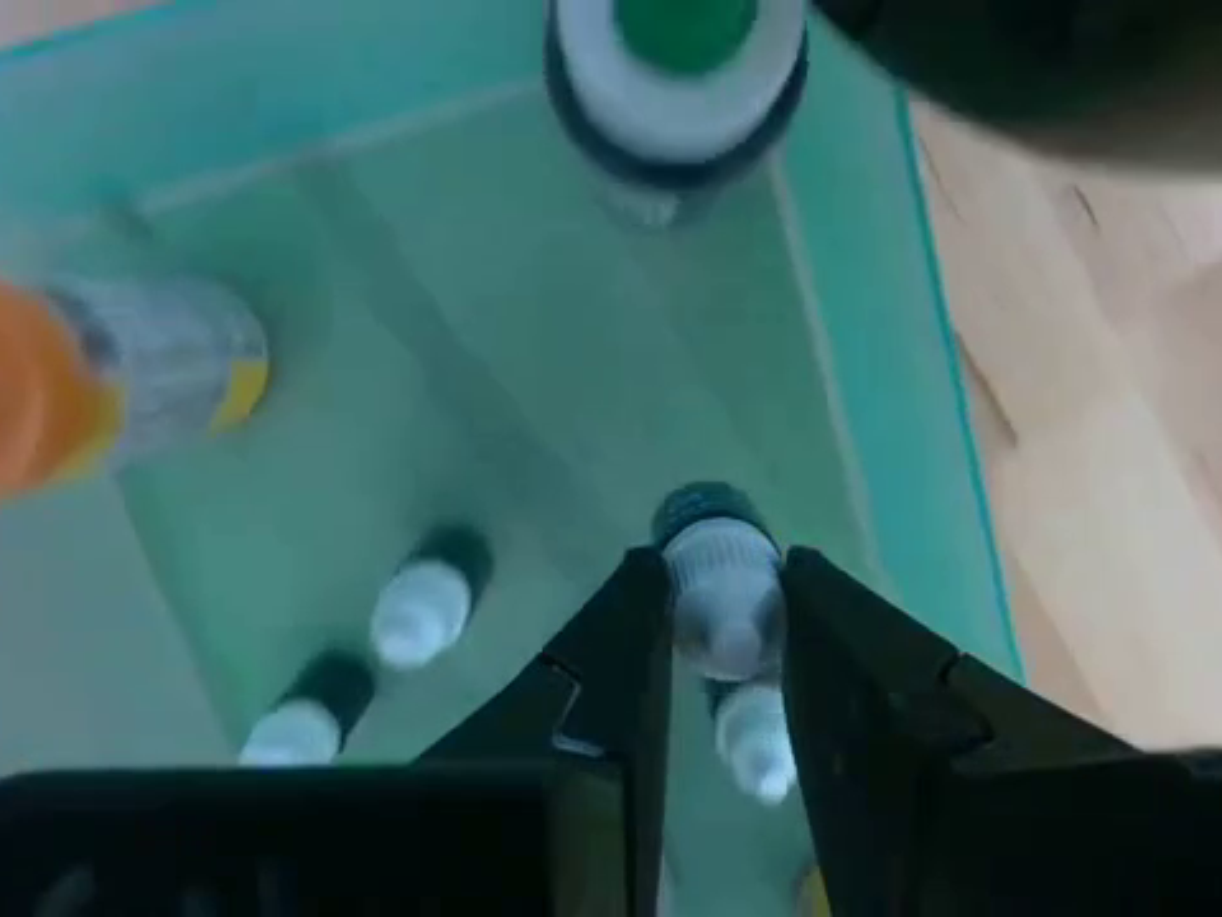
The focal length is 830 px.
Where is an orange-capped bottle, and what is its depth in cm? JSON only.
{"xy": [26, 378], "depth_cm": 11.3}
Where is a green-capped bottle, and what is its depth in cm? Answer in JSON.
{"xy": [678, 62], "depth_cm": 8.9}
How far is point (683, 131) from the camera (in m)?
0.10
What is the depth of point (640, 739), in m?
0.06
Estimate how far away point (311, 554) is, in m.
0.20
